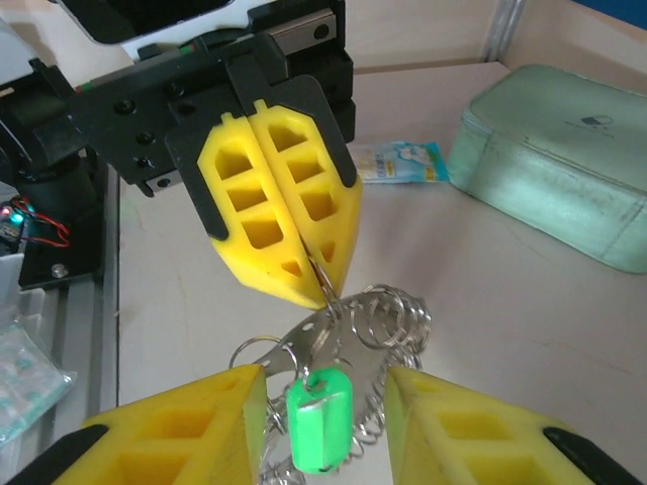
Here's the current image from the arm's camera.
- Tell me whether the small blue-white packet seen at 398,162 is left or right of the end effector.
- Right.
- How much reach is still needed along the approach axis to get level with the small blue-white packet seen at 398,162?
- Approximately 41.6 cm.
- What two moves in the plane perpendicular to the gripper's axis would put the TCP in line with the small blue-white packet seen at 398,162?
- Right by 9.0 cm / down by 6.0 cm.
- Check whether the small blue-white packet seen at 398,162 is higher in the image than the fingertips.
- Yes.
